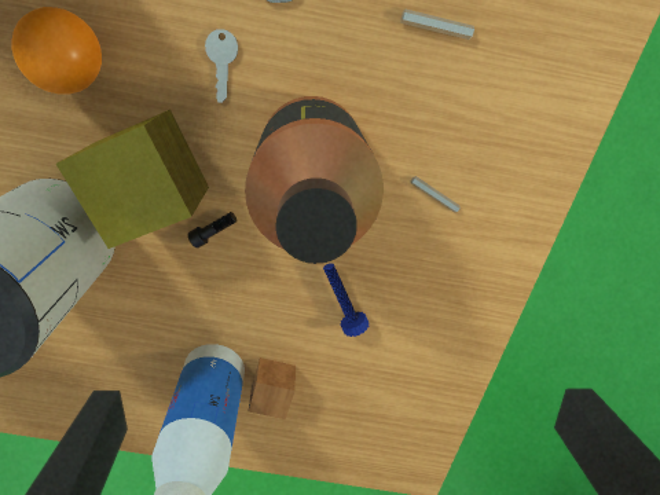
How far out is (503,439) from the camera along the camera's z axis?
1.692m

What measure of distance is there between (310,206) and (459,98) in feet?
0.519

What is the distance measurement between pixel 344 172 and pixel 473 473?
6.073 ft

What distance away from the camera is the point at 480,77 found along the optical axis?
0.281 meters

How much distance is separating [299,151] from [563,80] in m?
0.182

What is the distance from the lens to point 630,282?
1.450 metres

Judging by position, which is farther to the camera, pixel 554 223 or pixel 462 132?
pixel 554 223

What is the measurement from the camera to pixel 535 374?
5.178 ft

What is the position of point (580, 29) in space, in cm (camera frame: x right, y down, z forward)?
(13.7, -12.0, 27.4)

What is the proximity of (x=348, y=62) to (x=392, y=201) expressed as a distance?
0.293 feet

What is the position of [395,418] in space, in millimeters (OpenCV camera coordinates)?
(52, 138, 387)

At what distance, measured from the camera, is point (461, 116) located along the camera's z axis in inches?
11.40

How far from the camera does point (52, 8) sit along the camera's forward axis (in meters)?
0.228

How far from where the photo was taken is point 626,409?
1.656 meters

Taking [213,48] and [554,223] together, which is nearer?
[213,48]

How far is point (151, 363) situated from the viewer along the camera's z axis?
0.354 m

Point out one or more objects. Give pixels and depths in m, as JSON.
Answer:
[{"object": "key", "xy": [222, 58], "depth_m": 0.265}, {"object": "bottle", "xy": [314, 180], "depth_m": 0.177}, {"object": "block", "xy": [136, 179], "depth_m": 0.241}, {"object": "bolt", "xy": [211, 230], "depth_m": 0.300}]
